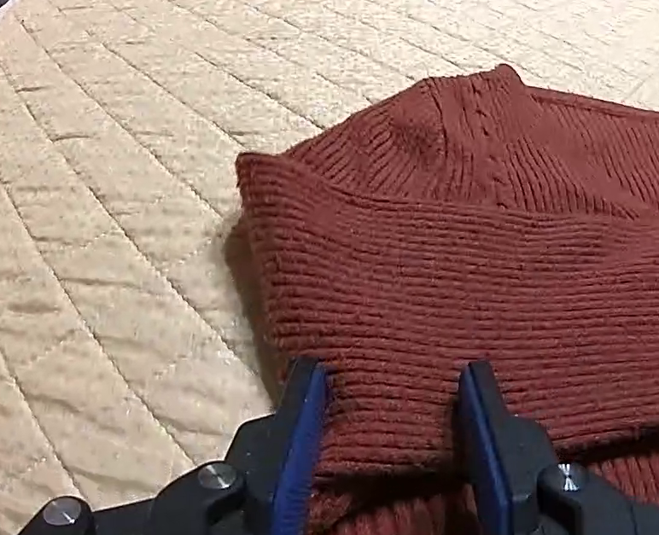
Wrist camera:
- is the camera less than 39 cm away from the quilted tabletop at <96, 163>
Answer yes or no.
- yes
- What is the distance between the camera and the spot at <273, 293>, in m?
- about 0.138 m
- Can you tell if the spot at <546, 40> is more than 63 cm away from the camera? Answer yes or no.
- no
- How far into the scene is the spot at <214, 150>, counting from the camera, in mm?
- about 202 mm
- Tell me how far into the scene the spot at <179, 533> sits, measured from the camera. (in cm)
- about 6.8 cm
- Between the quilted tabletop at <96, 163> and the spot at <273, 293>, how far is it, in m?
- about 0.111 m
